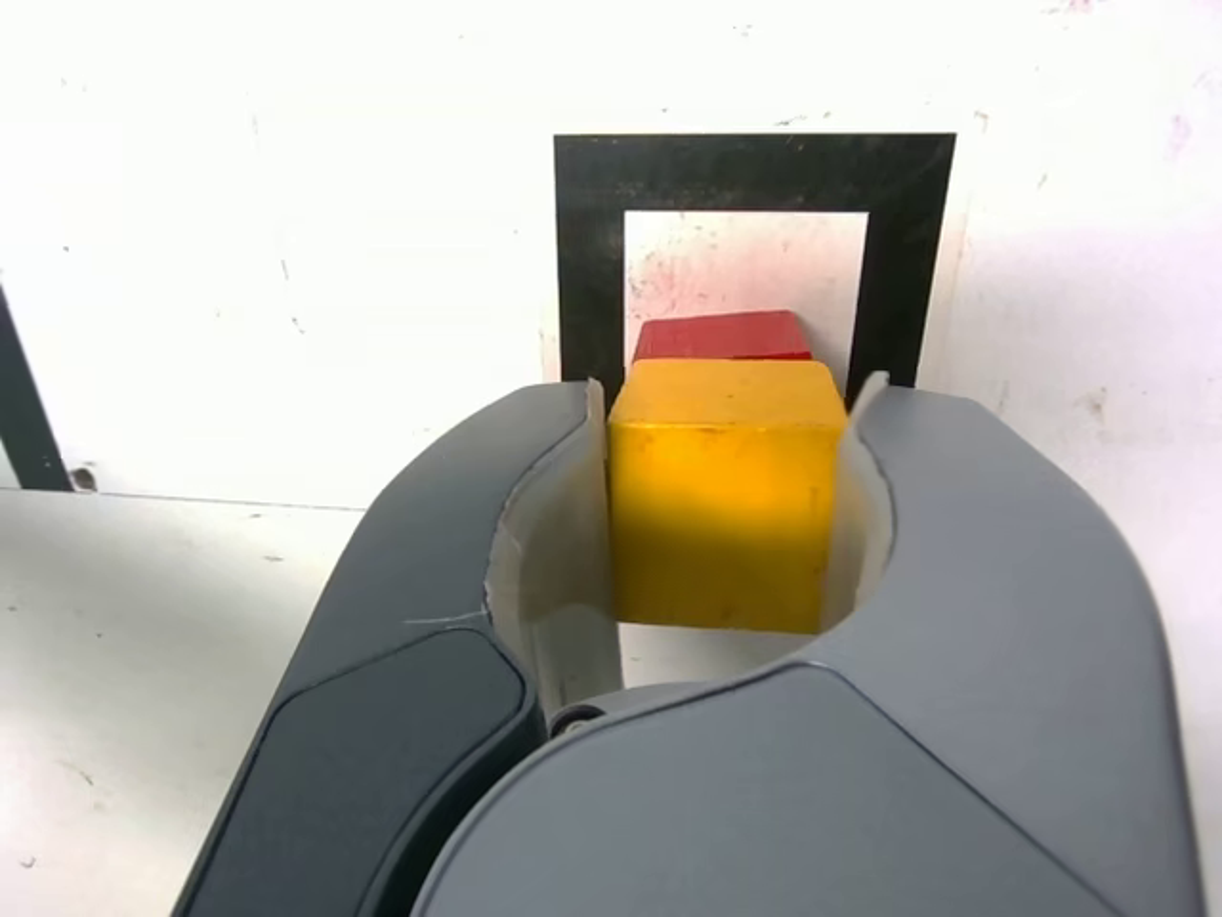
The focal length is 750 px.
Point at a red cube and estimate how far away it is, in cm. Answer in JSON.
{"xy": [720, 339], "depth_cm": 18.3}
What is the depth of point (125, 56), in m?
0.191
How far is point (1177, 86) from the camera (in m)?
0.167
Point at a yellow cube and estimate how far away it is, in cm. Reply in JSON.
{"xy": [724, 497], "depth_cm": 11.9}
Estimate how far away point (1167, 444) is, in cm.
20.1
